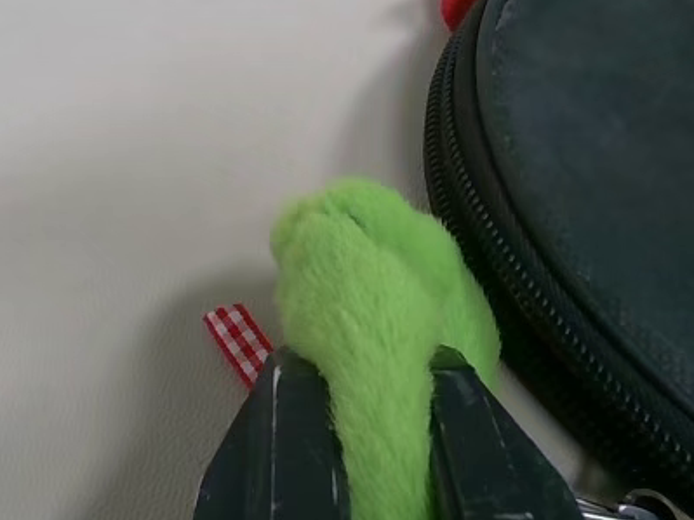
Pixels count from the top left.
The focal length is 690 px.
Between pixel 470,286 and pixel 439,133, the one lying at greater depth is pixel 439,133.
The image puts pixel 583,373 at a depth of 11 cm.
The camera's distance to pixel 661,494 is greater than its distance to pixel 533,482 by 4 cm.
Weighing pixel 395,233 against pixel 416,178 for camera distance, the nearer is pixel 395,233.
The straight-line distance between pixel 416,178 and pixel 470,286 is 4 cm.
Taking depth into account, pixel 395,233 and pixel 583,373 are 4 cm apart.
